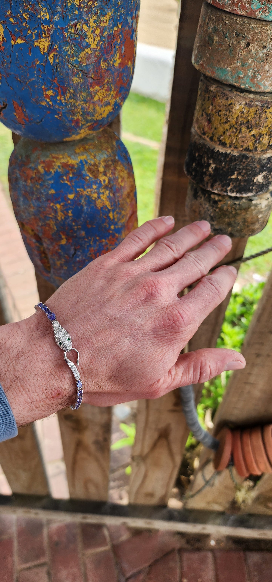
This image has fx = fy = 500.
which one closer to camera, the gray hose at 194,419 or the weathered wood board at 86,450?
gray hose
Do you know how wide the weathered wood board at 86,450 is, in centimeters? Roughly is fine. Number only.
8
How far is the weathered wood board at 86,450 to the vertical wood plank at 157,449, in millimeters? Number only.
123
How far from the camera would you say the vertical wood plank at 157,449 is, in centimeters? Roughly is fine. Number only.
87
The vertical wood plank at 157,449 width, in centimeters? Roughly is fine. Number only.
8
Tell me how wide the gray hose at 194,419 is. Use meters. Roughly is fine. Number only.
0.02
